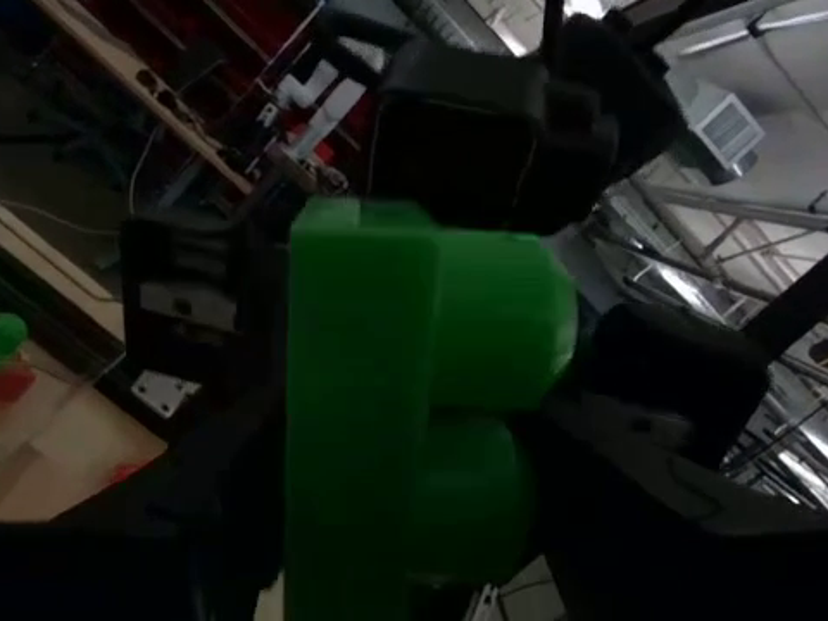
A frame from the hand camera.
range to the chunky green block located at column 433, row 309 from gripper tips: 4 cm.
